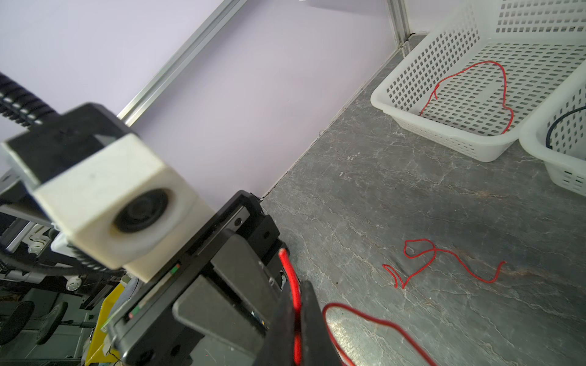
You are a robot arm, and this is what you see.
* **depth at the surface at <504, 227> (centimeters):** 30.0
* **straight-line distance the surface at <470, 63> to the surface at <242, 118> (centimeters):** 56.6
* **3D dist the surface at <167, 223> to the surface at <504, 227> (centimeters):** 42.1
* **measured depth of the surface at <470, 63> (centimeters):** 47.1
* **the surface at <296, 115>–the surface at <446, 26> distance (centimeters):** 40.2
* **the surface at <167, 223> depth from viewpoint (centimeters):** 9.0
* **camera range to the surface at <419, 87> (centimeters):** 47.6
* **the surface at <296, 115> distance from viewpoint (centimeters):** 64.4
